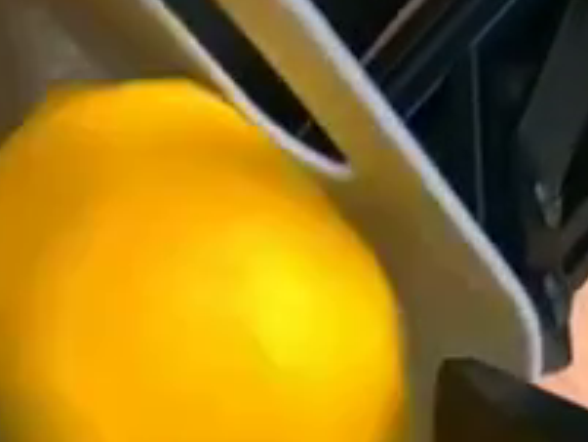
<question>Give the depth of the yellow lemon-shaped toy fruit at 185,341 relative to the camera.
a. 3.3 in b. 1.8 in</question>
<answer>a. 3.3 in</answer>
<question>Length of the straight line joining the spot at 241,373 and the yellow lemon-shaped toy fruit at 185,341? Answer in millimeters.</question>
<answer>6 mm</answer>
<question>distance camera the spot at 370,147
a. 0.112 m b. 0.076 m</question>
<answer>a. 0.112 m</answer>
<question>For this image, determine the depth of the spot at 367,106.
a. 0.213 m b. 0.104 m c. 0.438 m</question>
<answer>b. 0.104 m</answer>
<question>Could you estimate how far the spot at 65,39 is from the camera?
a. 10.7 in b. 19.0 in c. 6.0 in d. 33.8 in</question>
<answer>c. 6.0 in</answer>
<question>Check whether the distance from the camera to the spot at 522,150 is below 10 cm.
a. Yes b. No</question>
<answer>b. No</answer>
